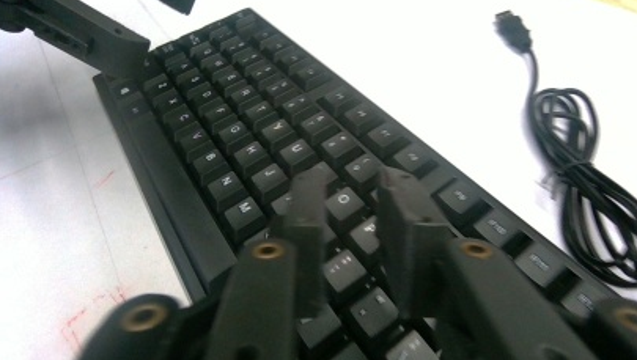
What's the distance from my viewpoint to the point at 345,118? Use centimeters. Digits only.
18
In the actual world, the point at 589,71 is how far from the point at 604,172? Use centimeters. Digits only.
9
Give the range difference of the point at 589,71 relative to the point at 272,118. Use centimeters. Digits only.
4
